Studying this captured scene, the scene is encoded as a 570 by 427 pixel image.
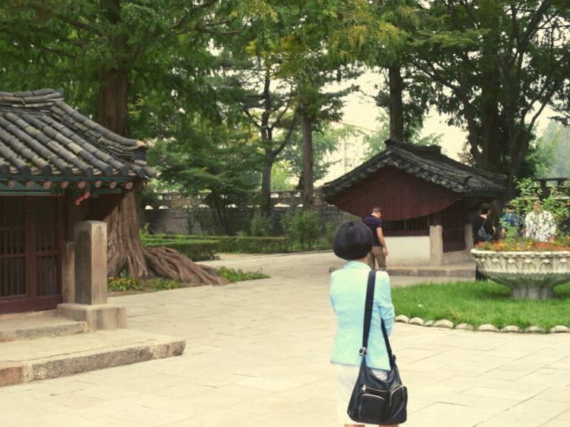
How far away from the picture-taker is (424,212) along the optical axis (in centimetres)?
1977

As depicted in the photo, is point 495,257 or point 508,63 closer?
point 495,257

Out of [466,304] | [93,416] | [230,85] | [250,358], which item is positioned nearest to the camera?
[93,416]

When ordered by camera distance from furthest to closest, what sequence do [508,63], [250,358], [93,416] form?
[508,63], [250,358], [93,416]

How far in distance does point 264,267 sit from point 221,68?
13.4 meters

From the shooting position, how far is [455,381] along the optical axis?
316 inches

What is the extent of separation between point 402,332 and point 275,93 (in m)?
28.6

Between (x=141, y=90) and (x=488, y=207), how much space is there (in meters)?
9.14

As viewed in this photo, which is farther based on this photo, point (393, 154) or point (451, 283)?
point (393, 154)

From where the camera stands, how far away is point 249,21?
52.6ft

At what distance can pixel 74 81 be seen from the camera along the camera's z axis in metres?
18.7

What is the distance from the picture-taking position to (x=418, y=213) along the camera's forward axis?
19.9 meters

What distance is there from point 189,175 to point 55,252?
2438 cm

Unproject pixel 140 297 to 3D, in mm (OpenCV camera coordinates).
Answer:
(-3049, 1770, 16149)

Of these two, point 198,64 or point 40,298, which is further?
point 198,64

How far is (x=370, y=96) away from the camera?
33611mm

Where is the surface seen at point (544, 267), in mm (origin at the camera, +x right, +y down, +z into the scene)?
(4192, 876, 12862)

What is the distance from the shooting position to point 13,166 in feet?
29.9

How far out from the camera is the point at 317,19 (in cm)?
1750

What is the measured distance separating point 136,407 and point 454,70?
20687mm

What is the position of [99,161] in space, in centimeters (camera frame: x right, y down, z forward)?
(-249, -70, 1019)

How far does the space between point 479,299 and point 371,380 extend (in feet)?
31.9

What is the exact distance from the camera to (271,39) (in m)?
15.9
